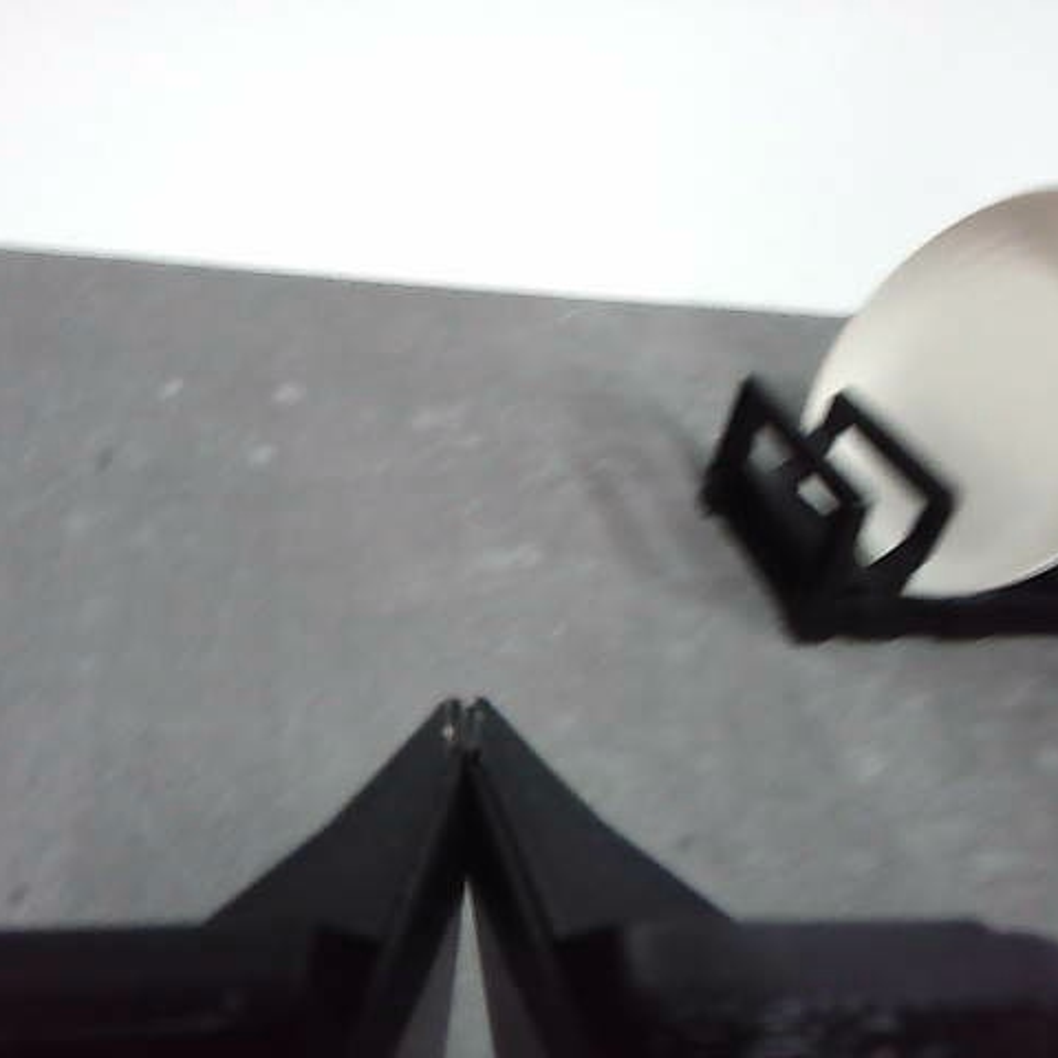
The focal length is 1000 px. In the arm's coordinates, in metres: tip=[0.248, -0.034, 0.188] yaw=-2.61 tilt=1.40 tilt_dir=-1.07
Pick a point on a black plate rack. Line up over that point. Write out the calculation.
Black plate rack: pixel (792, 512)
Where the gripper would land: below the picture
Error right in the picture ≈ 0.181 m
Error up in the picture ≈ 0.322 m
Picture right, in the arm's axes = (cos(yaw), sin(yaw)) = (cos(-2.61), sin(-2.61)) = (-0.862, -0.507)
Picture up, in the arm's axes = (-sin(yaw), cos(yaw)) = (0.507, -0.862)
Move = error right · picture right + error up · picture up = 0.181 · (-0.862, -0.507) + 0.322 · (0.507, -0.862) = (0.007, -0.369) m
Goal = tip + move = (0.248, -0.034) + (0.007, -0.369) = (0.255, -0.403) m
Length of the move = √(0.007² + (-0.369)²) = 0.369 m
Lined up to begin with (within 0.02 m)? 0.369 ≥ 0.02, so no
